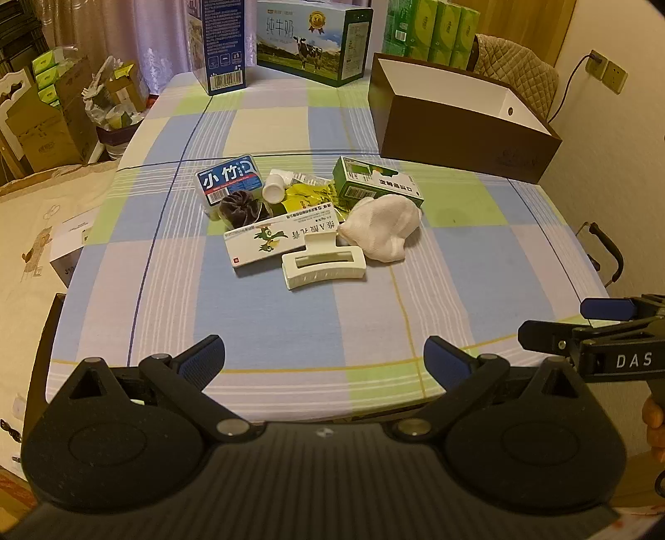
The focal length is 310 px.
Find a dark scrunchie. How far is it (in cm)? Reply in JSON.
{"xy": [240, 208], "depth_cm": 35.9}
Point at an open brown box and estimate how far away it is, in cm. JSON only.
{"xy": [462, 137], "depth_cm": 44.6}
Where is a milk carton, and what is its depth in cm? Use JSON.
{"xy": [311, 42], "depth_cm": 59.7}
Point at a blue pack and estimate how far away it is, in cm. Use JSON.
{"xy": [228, 180], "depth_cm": 37.5}
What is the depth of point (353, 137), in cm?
52.9
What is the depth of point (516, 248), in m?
0.40
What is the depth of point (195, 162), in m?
0.46
